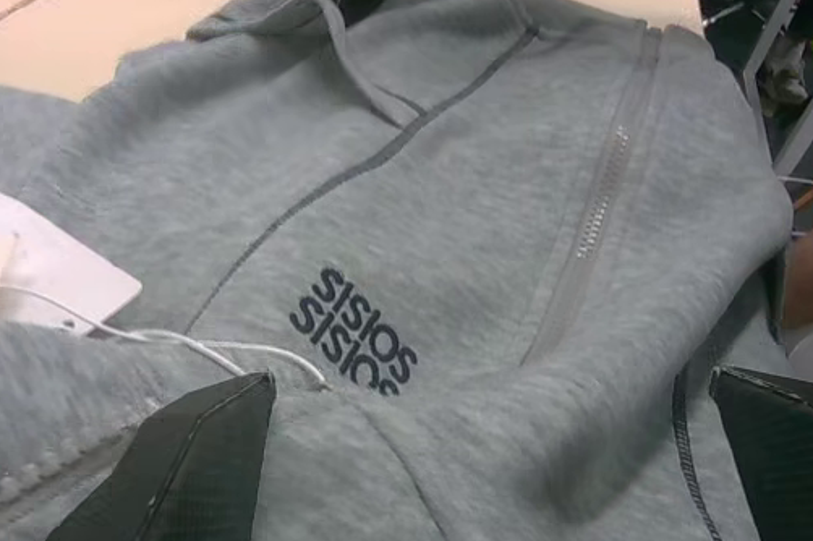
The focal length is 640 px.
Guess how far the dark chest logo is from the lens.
It's roughly 0.157 metres from the lens.

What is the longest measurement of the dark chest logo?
I'd say 0.034 metres.

